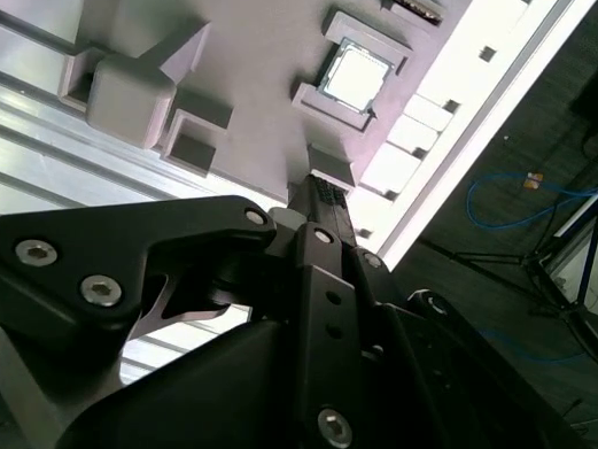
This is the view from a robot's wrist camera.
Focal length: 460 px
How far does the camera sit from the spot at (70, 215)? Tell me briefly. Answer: Roughly 8.5 centimeters from the viewpoint.
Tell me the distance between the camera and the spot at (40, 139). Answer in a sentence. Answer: The depth is 33.3 centimeters.
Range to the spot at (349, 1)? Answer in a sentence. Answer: It's about 28.5 centimeters away.
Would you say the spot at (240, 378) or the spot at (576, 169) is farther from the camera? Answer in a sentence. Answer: That would be the spot at (576, 169).
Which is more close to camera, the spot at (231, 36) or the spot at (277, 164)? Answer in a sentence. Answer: That's the spot at (231, 36).
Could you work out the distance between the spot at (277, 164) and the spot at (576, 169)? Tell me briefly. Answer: Around 125.2 centimeters.
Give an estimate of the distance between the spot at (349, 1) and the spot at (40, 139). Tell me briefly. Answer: Estimated: 24.1 centimeters.
